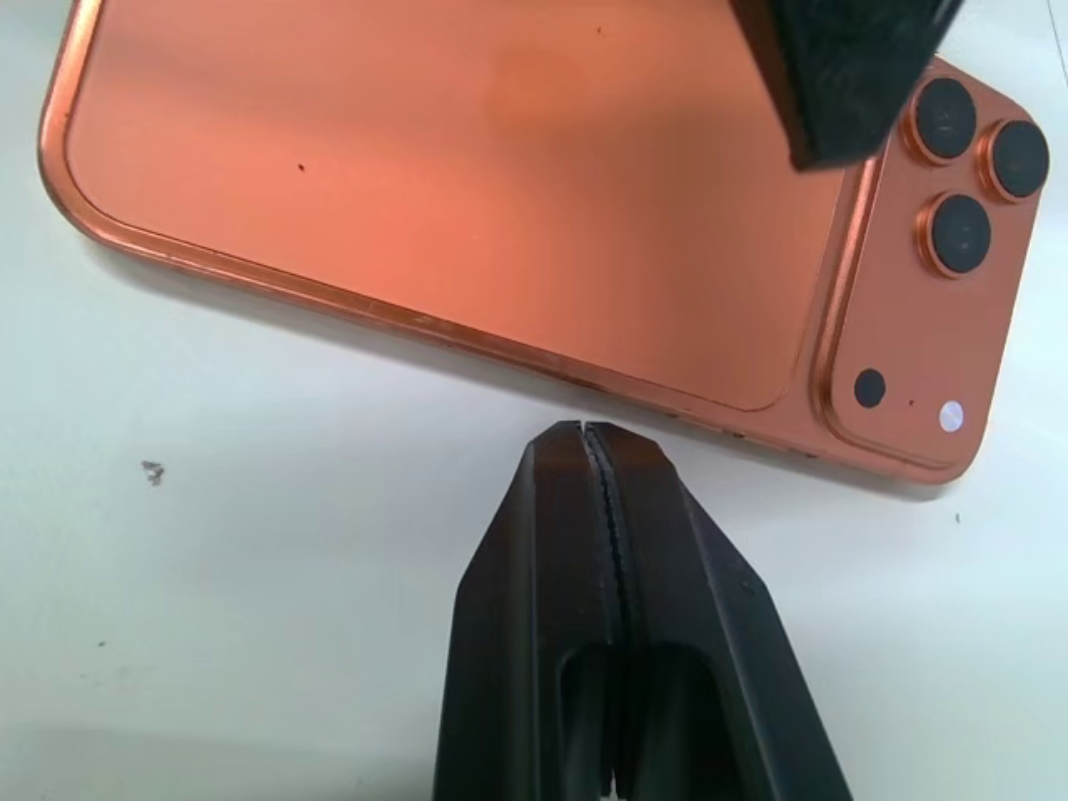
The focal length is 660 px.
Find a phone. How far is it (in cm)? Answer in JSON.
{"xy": [221, 162], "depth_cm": 9.2}
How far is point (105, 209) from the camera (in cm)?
8.8
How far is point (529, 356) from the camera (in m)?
0.103
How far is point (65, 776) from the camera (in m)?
0.084
